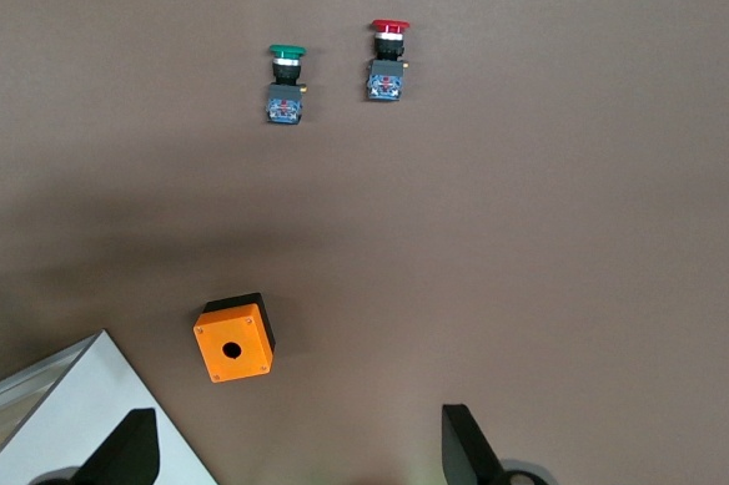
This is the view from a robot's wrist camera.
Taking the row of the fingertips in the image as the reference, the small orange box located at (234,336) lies above it.
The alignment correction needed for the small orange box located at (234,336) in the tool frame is 10 centimeters left and 10 centimeters down.
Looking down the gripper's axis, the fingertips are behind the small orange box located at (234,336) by 38 centimeters.
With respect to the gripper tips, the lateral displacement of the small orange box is 10 centimeters left.
